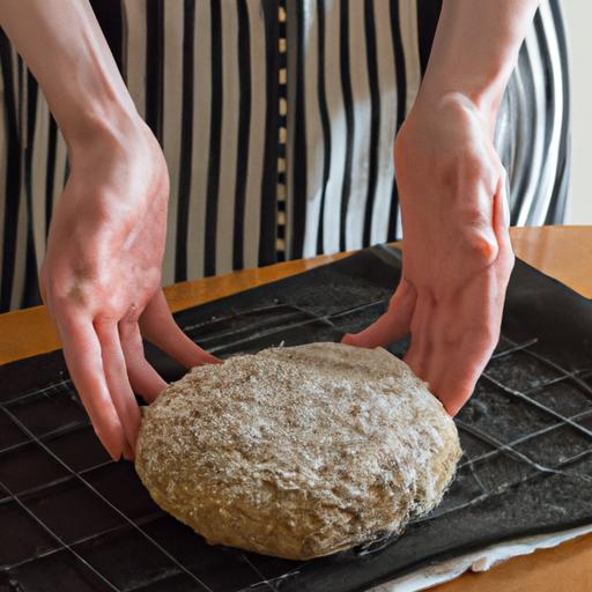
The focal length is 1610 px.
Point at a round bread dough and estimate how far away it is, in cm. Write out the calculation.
Position in the image: (297, 450)
Edge pixels: (138, 457), (457, 443)
Size in the image = √((457 − 138)² + (457 − 443)²) = 319 px
Actual size ≈ 18.0 cm
Distance from the camera = focal length × actual size / size in the image = 1610 × 18.0 / 319 = 90.8 cm
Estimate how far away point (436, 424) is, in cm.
93.8
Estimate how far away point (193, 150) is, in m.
1.259
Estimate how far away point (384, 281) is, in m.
1.165
